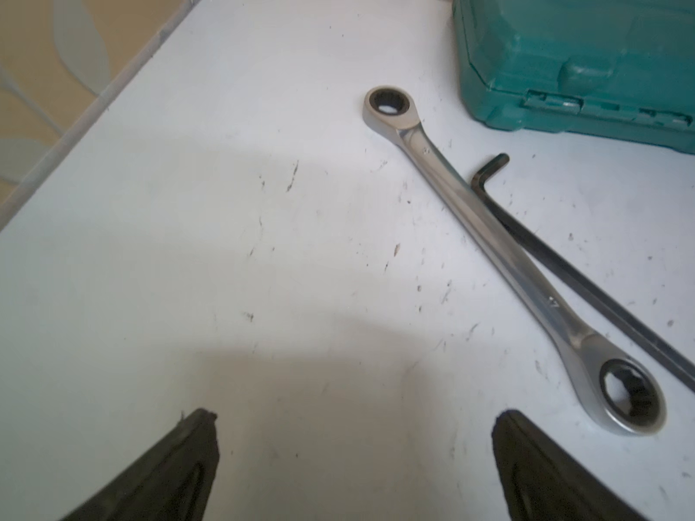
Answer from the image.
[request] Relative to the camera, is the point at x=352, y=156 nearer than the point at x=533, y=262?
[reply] no
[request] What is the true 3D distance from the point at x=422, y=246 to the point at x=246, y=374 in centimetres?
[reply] about 10.7 cm
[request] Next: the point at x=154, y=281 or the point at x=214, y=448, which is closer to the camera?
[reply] the point at x=214, y=448
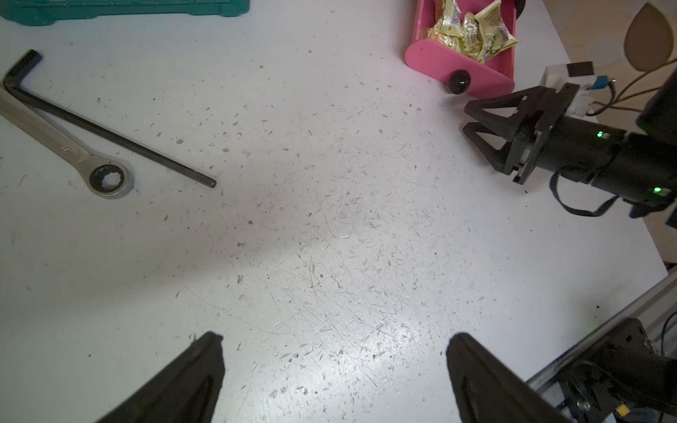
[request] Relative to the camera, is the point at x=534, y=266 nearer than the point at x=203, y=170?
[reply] no
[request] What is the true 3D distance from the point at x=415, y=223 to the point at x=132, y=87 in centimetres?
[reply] about 35.0 cm
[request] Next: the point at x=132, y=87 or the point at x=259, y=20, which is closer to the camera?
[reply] the point at x=132, y=87
